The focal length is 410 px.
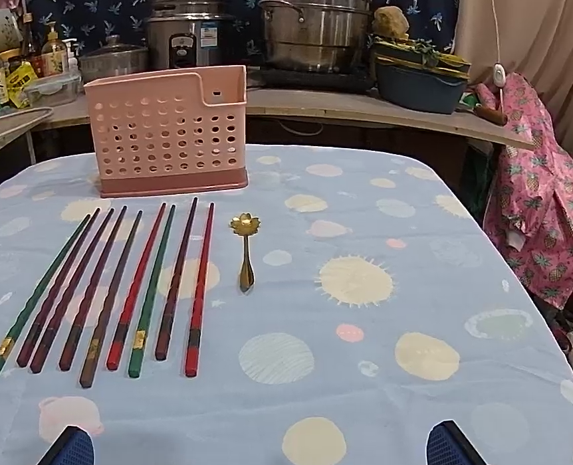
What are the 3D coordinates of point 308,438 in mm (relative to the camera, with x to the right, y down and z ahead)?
(13, 113, 206)

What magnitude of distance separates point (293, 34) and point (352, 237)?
2.337 ft

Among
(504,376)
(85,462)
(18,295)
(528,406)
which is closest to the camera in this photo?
(85,462)

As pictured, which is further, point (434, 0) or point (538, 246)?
point (434, 0)

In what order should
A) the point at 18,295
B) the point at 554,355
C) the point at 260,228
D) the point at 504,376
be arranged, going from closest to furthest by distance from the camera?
the point at 504,376
the point at 554,355
the point at 18,295
the point at 260,228

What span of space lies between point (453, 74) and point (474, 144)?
0.209 metres

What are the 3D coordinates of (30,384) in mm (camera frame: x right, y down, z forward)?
(-172, 95, 224)

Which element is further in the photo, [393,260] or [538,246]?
[538,246]

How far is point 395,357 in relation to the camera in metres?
0.264

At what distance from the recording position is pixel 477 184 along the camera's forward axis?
0.998 meters

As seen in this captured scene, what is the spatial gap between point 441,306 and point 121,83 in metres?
0.394

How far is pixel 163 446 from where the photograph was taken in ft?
0.645

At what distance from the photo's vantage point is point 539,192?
891 millimetres

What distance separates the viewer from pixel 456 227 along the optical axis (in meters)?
0.440

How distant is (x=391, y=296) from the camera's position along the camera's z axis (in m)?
0.323

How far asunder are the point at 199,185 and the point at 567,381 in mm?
432

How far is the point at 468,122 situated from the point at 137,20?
1.055 metres

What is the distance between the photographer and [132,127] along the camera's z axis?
446 millimetres

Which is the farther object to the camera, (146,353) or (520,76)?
(520,76)

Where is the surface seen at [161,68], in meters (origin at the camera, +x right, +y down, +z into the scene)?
(-0.323, -0.454, 1.015)

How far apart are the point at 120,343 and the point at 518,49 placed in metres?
1.387

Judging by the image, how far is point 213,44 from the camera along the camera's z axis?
39.76 inches

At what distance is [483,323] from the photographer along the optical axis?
29.8cm
